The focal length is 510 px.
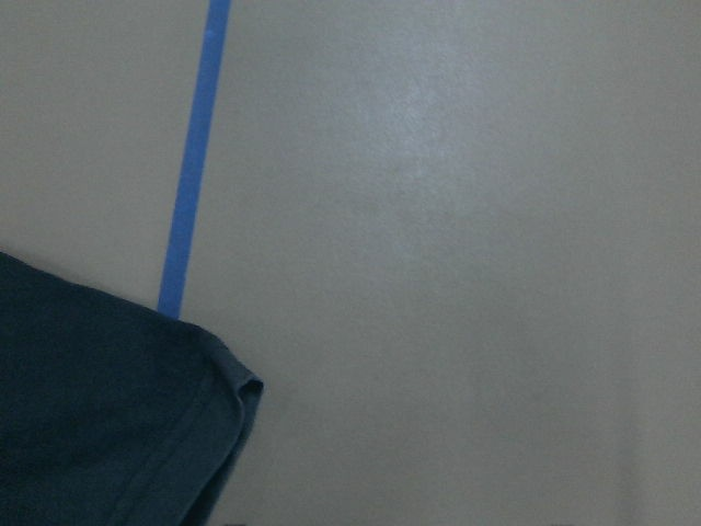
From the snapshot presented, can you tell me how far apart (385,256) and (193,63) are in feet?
0.424

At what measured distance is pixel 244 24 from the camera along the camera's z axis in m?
0.244

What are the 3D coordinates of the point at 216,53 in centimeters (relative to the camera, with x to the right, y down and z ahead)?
(-6.4, -9.9, 24.1)

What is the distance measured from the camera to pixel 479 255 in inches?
8.82

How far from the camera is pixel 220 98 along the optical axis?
236 mm

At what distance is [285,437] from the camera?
0.206 metres

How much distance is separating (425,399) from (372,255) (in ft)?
0.212

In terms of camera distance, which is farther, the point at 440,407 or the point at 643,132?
the point at 643,132

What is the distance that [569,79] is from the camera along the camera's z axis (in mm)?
243

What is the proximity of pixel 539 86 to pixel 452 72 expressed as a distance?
42 millimetres

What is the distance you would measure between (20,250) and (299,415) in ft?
0.461

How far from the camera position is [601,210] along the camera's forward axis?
230mm

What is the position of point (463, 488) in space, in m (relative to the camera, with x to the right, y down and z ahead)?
(0.045, 0.092, 0.204)

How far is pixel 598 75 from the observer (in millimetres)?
244

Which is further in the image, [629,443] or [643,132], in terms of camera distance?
[643,132]

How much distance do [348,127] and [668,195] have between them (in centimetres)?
15.0

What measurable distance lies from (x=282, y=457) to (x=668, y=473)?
159 millimetres

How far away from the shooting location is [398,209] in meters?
0.227

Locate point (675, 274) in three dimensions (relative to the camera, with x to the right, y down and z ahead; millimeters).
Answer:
(144, 6, 225)

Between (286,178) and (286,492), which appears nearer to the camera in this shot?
(286,492)

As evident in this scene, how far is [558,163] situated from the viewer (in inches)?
9.20
